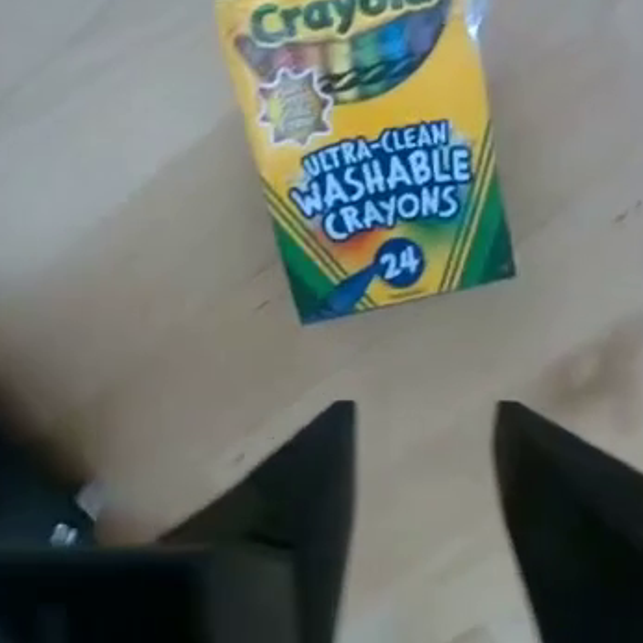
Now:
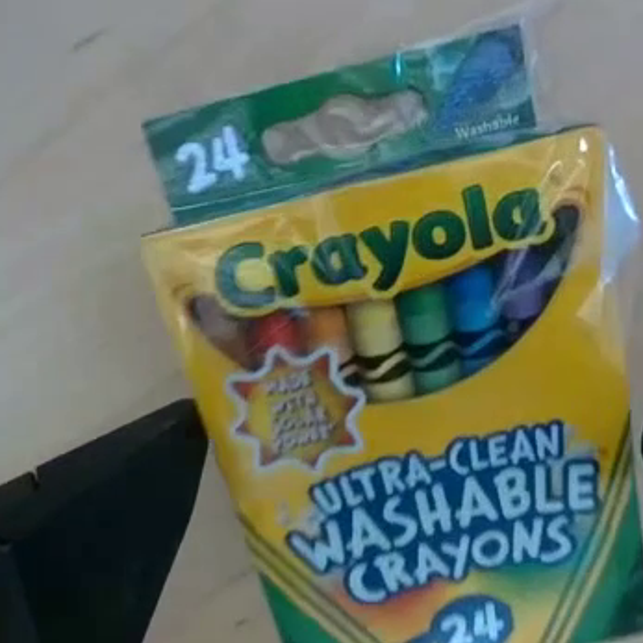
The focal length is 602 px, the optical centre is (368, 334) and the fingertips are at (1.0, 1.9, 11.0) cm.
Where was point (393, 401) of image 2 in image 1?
[348, 103]
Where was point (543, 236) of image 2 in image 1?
[431, 2]
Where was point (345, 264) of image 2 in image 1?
[321, 17]
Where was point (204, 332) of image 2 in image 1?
[244, 58]
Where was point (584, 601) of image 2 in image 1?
[467, 248]
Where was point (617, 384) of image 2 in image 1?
[480, 97]
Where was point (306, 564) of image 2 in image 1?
[300, 210]
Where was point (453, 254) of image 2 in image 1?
[381, 12]
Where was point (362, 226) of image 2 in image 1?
out of view
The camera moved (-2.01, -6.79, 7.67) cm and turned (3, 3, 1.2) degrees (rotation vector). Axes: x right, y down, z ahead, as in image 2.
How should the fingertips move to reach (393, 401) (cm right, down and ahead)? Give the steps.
Match in image 1: (348, 103)
Lens distortion: small
Corrected for the turn = (348, 103) rotated by (-3, -3, -1.2) degrees = (313, 139)
Disparity in y = 139 - 401 = -262 px
Pixels from centre = 139 - 334 = -195 px
Depth = (focal length * move down - pixels from centre * move ahead) / disparity = (602 * (-6.79) - (-195) * 7.67) / (-262) = (-4087.58 - (-1495.65)) / (-262) = -2591.93 / (-262) = 9.9 cm
Right of the camera = (x - centre x) * depth / focal length = (393 - 368) * 9.9 / 602 = 0.4 cm
Down from the camera = (y - centre y) * depth / focal length = (401 - 334) * 9.9 / 602 = 1.1 cm
Offset = (right, down, depth) - fingertips = (0.4, 1.1, 9.9) - (1.0, 1.9, 11.0) = (-0.6, -0.8, -1.1) cm
Between the fingers? maybe
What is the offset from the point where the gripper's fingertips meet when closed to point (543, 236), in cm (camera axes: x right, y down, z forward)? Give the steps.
Match in image 1: (431, 2)
Lens distortion: small
Corrected for the turn = (431, 2) rotated by (-3, -3, -1.2) degrees = (392, 42)
Disparity in y = 42 - 236 = -194 px
Pixels from centre = 42 - 334 = -292 px
Depth = (focal length * move down - pixels from centre * move ahead) / disparity = (602 * (-6.79) - (-292) * 7.67) / (-194) = (-4087.58 - (-2239.64)) / (-194) = -1847.94 / (-194) = 9.5 cm
Right of the camera = (x - centre x) * depth / focal length = (543 - 368) * 9.5 / 602 = 2.8 cm
Down from the camera = (y - centre y) * depth / focal length = (236 - 334) * 9.5 / 602 = -1.5 cm
Offset = (right, down, depth) - fingertips = (2.8, -1.5, 9.5) - (1.0, 1.9, 11.0) = (1.8, -3.4, -1.5) cm
Between the fingers? no
